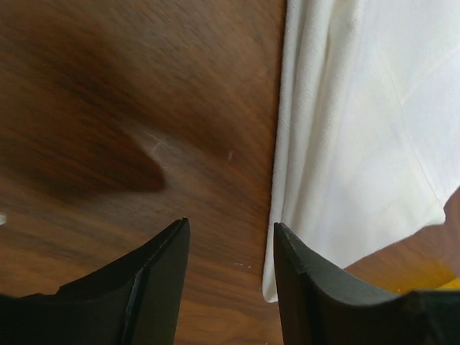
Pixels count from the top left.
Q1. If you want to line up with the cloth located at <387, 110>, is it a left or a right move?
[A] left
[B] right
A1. [B]

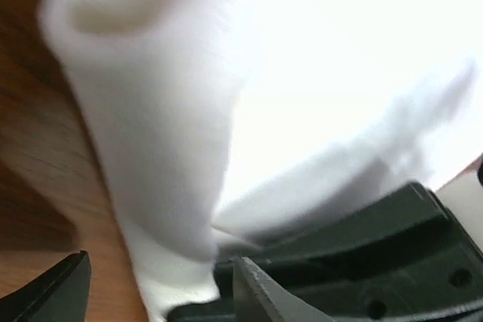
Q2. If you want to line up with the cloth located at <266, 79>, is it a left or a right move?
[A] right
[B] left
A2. [A]

